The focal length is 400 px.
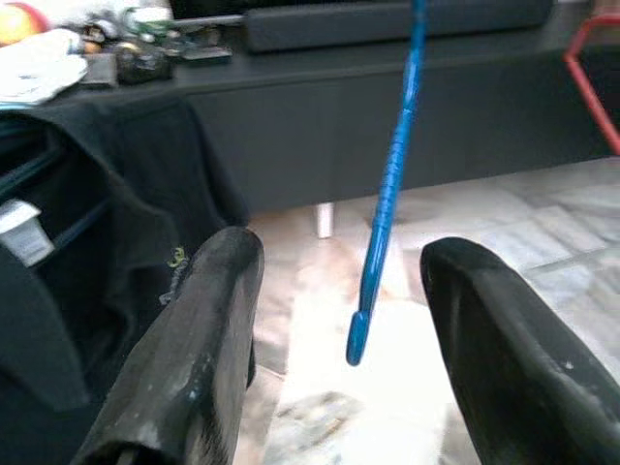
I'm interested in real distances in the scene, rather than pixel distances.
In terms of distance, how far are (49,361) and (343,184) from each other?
31.66 inches

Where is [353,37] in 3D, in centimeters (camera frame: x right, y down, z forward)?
(8.7, -44.8, 90.1)

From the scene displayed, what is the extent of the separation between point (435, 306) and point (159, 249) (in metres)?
0.265

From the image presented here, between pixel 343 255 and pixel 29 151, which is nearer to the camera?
pixel 29 151

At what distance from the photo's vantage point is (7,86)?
689 millimetres

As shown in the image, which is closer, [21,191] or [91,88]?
[21,191]

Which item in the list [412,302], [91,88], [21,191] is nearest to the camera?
[21,191]

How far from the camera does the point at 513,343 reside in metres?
0.061

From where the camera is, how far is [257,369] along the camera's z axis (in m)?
0.913

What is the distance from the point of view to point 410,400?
85.0 centimetres

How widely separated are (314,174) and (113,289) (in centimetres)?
68.2

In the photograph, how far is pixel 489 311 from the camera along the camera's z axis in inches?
2.66

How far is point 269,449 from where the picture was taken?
785 mm

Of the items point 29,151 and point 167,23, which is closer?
point 29,151

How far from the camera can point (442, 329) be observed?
8.9 centimetres

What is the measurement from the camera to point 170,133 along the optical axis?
0.344 meters

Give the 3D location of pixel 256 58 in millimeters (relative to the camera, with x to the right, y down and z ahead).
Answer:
(-129, -381, 860)

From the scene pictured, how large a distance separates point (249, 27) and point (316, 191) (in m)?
0.392

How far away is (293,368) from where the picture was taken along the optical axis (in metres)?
0.913

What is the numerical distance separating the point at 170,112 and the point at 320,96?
532mm

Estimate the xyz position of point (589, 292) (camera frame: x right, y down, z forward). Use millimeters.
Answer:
(743, 163, 1061)

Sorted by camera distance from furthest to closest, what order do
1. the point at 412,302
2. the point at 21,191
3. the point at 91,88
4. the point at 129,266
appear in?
the point at 412,302 > the point at 91,88 > the point at 129,266 > the point at 21,191

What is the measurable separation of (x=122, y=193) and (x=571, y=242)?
131.5 centimetres
